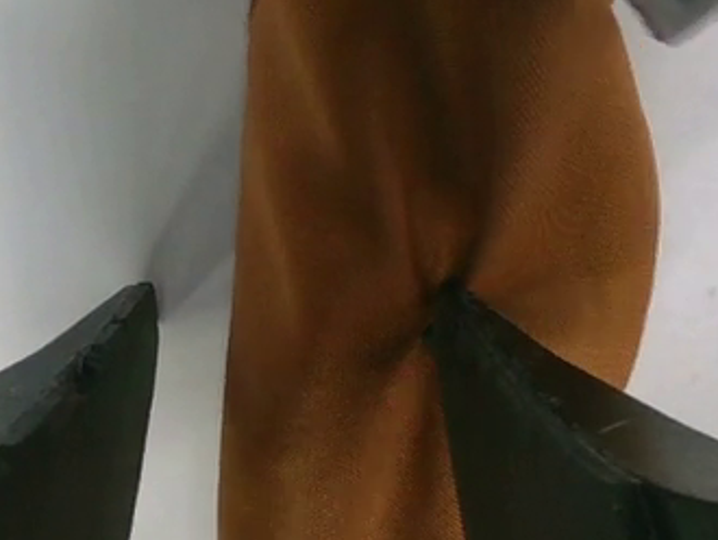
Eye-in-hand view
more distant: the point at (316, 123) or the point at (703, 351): the point at (703, 351)
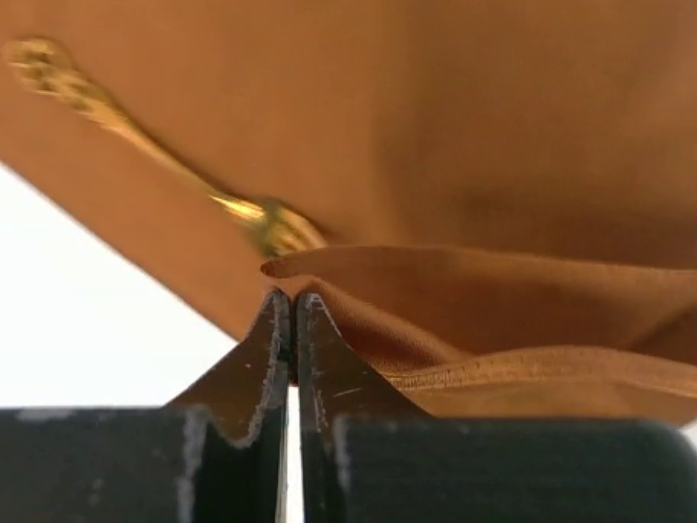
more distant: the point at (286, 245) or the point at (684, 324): the point at (286, 245)
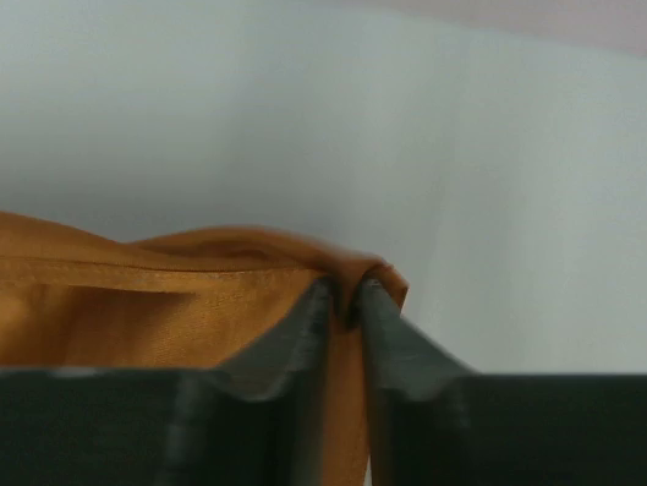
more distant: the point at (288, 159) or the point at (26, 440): the point at (288, 159)
